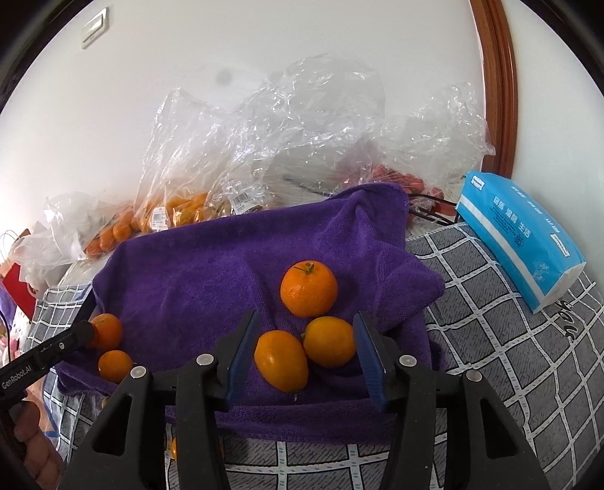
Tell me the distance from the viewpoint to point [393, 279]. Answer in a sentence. The depth of point [393, 279] is 14.4 centimeters.
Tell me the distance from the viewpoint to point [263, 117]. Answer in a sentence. The depth of point [263, 117] is 22.2 centimeters.
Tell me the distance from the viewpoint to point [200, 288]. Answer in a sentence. The depth of point [200, 288] is 21.5 centimeters.
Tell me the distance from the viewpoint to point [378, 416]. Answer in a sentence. The depth of point [378, 416] is 8.9 centimeters.
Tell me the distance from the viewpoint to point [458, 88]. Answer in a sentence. The depth of point [458, 88] is 22.6 centimeters.
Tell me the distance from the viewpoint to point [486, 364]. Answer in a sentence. The depth of point [486, 364] is 11.3 centimeters.
